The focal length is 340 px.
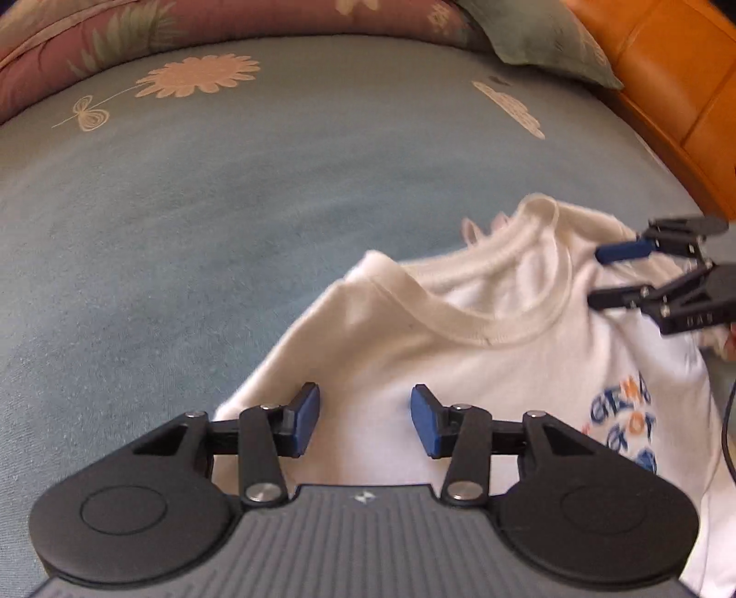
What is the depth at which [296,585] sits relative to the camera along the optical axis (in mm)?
37

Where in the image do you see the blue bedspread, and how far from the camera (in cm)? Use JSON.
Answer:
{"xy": [229, 229], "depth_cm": 19.2}

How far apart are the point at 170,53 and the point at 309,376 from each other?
1.684ft

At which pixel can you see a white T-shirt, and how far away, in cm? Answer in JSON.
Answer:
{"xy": [483, 368], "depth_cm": 16.7}

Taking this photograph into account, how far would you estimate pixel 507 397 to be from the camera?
6.44 inches

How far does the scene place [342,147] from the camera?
252mm

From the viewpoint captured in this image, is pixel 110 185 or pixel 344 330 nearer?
pixel 344 330

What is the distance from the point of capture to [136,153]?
0.21m

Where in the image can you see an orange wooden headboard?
[666,83]

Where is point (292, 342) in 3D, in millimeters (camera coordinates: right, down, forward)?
(-30, 14, 141)

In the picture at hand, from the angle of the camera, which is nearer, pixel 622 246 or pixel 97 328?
pixel 97 328

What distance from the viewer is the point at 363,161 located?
0.810ft

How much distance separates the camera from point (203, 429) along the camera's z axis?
8.2 centimetres

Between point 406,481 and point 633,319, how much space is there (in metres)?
0.23

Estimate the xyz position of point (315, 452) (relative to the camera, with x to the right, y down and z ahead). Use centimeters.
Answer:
(-2.1, 6.0, 13.6)

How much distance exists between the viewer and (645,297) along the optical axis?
17.9 cm

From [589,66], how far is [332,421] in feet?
2.83

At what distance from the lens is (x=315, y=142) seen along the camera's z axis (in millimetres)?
249

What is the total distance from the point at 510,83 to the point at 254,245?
53.6 cm

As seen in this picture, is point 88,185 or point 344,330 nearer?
point 344,330
